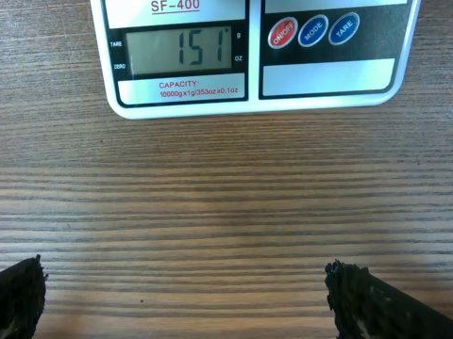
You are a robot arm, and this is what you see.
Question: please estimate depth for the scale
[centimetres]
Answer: 15.1 centimeters

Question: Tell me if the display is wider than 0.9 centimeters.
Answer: yes

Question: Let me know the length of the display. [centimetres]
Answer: 5.0 centimeters

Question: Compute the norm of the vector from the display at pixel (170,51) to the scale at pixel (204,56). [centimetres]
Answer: 1.7 centimeters

